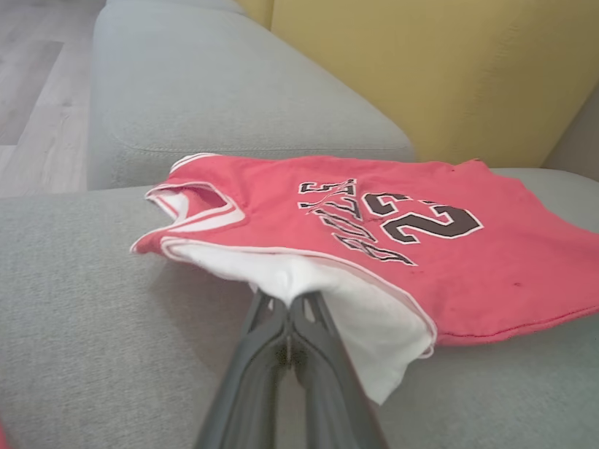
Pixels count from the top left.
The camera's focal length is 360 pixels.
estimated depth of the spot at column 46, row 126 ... 1.139 m
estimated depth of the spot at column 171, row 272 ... 0.246 m
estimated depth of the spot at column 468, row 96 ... 0.642 m
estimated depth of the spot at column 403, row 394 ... 0.204 m
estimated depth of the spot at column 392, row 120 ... 0.794 m
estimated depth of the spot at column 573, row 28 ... 0.591 m
